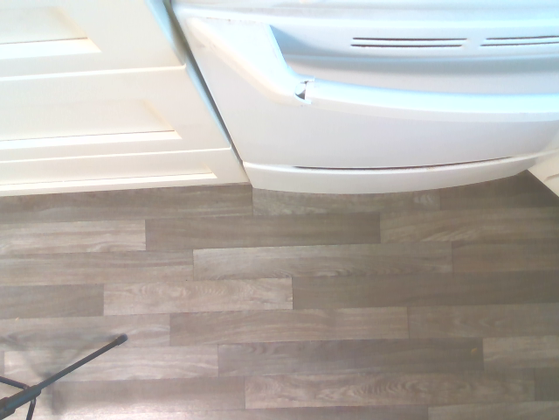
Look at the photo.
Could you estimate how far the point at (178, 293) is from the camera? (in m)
About 1.080 m.
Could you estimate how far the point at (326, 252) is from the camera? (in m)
About 1.086 m.
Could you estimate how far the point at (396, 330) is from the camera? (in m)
About 1.076 m.
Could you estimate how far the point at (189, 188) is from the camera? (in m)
About 1.097 m.
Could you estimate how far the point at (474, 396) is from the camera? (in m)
About 1.067 m.
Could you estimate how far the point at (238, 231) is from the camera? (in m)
About 1.089 m.
